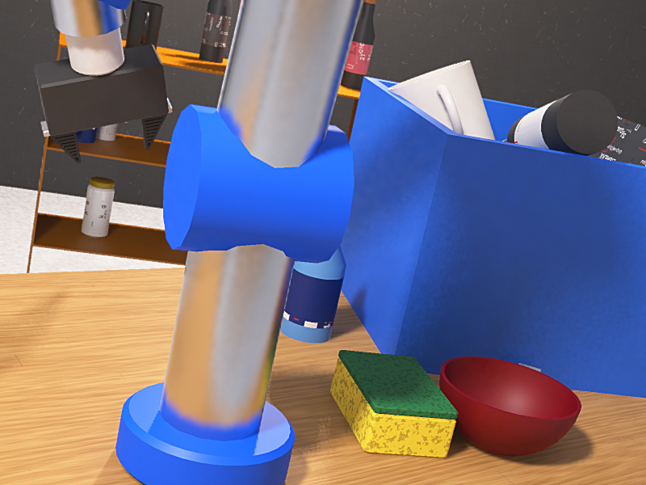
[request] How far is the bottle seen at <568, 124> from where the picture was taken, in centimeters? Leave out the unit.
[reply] 99.8
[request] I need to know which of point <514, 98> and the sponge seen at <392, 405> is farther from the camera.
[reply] point <514, 98>
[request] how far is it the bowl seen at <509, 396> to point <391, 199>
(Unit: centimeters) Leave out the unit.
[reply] 23.5
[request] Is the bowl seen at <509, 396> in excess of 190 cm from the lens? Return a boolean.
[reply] False
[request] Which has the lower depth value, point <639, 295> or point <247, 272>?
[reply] point <247, 272>
